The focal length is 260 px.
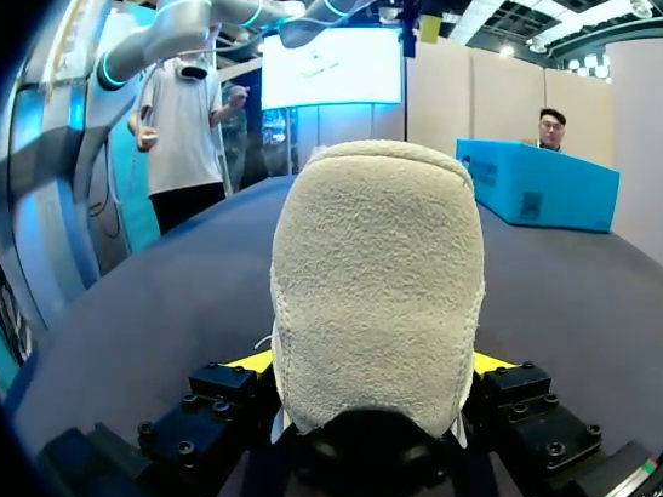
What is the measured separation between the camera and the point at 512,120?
1646 millimetres

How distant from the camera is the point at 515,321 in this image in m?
0.154

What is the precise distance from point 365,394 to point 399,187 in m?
0.058

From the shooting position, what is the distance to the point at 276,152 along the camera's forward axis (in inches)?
84.40

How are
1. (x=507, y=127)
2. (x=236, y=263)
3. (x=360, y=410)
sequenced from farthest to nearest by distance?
(x=507, y=127) > (x=236, y=263) > (x=360, y=410)

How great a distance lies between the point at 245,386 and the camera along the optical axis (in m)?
0.075

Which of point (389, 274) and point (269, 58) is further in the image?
point (269, 58)

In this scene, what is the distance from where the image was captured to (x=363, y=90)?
1584 millimetres

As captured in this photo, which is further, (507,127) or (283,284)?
(507,127)

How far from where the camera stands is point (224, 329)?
0.182 m

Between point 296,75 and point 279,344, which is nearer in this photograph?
point 279,344

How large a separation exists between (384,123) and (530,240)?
1754 mm

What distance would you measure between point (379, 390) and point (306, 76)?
6.591 feet

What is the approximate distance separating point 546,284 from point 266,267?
300 millimetres

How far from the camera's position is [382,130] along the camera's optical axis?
1.789 metres

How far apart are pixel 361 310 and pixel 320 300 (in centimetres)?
1.2

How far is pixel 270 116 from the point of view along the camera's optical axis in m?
2.027

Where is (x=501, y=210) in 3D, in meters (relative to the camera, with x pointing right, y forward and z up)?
(0.302, 0.382, 0.073)

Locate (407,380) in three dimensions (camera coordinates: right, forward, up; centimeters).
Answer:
(2.0, 6.1, -3.6)

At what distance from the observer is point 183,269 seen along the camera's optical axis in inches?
11.18

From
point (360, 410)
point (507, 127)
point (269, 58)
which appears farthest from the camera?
point (507, 127)

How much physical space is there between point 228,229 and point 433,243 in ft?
1.320

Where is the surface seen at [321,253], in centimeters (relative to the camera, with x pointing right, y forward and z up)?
(-0.3, 7.1, -0.2)
